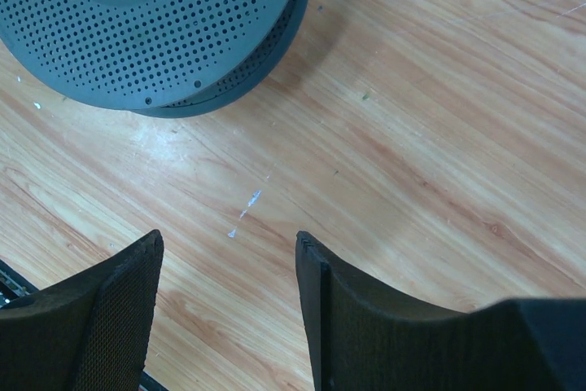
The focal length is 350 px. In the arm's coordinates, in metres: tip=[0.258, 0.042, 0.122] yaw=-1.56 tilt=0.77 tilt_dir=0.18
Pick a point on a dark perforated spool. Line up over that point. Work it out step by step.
Dark perforated spool: at (155, 57)
Where the gripper would land: (262, 203)
Offset right in the image: about -0.052 m
Offset up in the image: about 0.090 m
Image right, in the arm's axes = (cos(yaw), sin(yaw)) = (cos(-1.56), sin(-1.56)) = (0.011, -1.000)
Image up, in the arm's axes = (-sin(yaw), cos(yaw)) = (1.000, 0.011)
Move = offset right * image right + offset up * image up = -0.052 * (0.011, -1.000) + 0.090 * (1.000, 0.011) = (0.089, 0.053) m
Target = tip + move = (0.258, 0.042) + (0.089, 0.053) = (0.347, 0.095) m
Distance to move = sqrt(0.089^2 + 0.053^2) = 0.104 m
Lined up before moving (within 0.02 m)? 0.104 >= 0.02, so no
